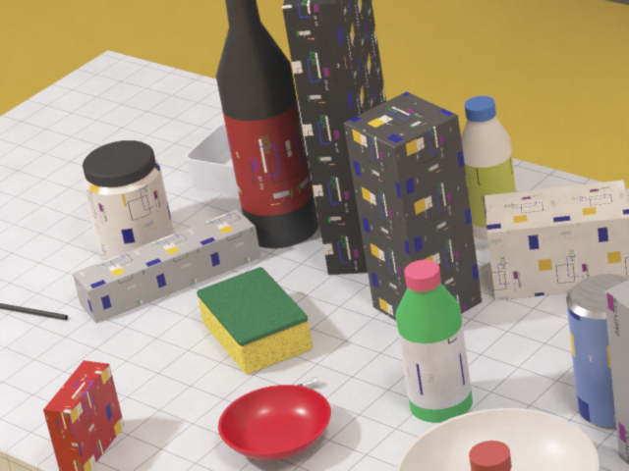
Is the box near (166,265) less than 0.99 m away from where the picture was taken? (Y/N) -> N
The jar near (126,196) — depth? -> 2.1 m
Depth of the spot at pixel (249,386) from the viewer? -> 2.0 m
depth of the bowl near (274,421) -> 1.9 m
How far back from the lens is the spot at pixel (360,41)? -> 2.1 m
